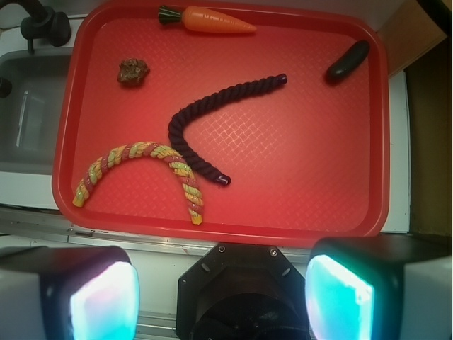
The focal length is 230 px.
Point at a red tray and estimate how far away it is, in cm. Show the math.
Location: (304, 191)
Edge pixels: (63, 108), (388, 137)
Size in the image = sqrt((388 - 63)**2 + (137 - 108)**2) = 326 px
Physical size ~ 41.1 cm
Depth = focal length * physical size / size in the image = 230 * 41.1 / 326 = 29.0 cm
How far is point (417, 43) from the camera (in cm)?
23.7
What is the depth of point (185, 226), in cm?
27.5
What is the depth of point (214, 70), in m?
0.299
